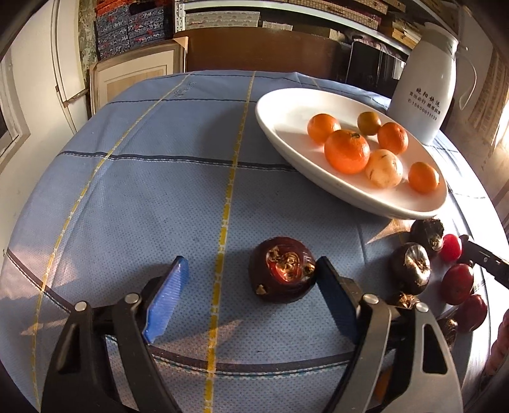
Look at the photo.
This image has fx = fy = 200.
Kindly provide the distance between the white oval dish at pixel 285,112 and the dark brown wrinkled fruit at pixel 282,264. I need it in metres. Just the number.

0.20

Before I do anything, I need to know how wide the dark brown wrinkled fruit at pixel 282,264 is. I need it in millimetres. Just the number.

38

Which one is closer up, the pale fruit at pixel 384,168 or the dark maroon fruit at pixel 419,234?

dark maroon fruit

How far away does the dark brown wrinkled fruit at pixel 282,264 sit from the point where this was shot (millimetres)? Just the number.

104

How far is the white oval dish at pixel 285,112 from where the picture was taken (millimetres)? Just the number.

231

